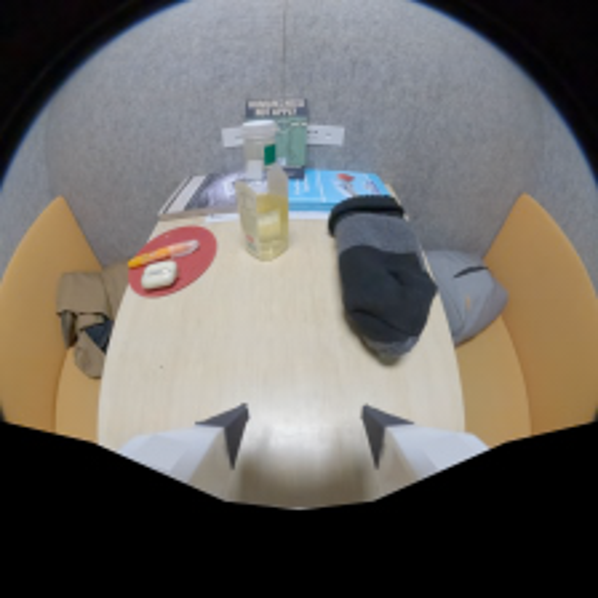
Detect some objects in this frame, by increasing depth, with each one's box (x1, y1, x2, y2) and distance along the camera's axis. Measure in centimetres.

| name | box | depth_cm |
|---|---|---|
| white bottle | [243, 120, 278, 182] | 21.4 |
| black and gray sock | [328, 195, 435, 360] | 24.5 |
| clear bottle | [235, 120, 288, 262] | 26.0 |
| white earbud case | [141, 262, 179, 291] | 29.6 |
| red round mat | [128, 227, 216, 296] | 34.0 |
| orange marker | [128, 240, 200, 270] | 34.5 |
| blue magazine | [288, 168, 390, 211] | 46.3 |
| gray bag | [427, 251, 507, 344] | 47.6 |

